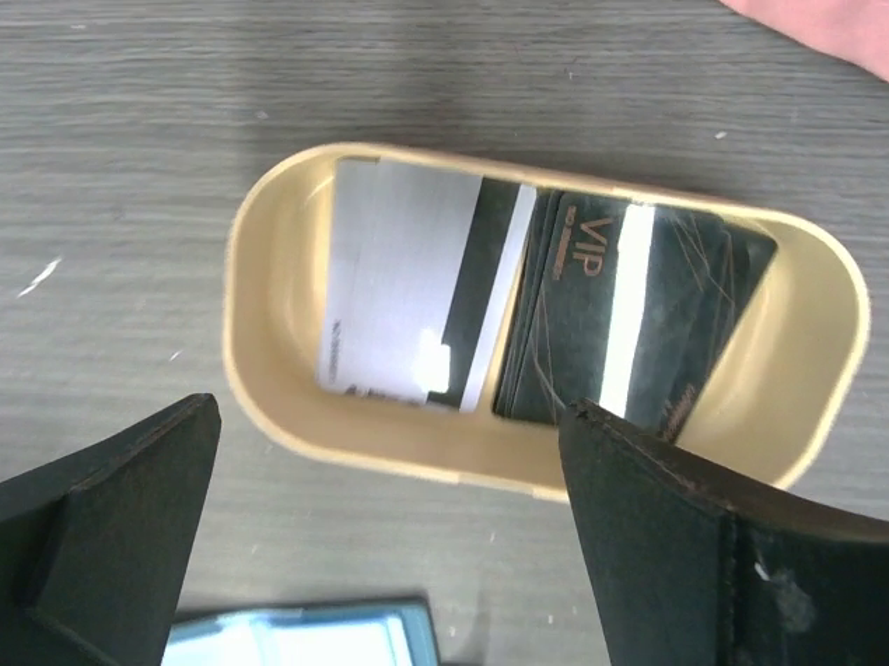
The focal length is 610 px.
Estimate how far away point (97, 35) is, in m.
0.209
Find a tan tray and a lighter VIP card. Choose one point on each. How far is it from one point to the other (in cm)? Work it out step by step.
Tan tray: at (767, 406), depth ≈ 20.8 cm
Lighter VIP card: at (430, 221), depth ≈ 21.4 cm
Difference in the image plane ≈ 13.3 cm
Depth difference = 21.4 - 20.8 = 0.6 cm
Distance = √(difference in the image plane² + depth difference²) = √(13.3² + 0.6²) = 13.3 cm
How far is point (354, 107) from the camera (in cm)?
20.9
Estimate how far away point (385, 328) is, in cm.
22.7
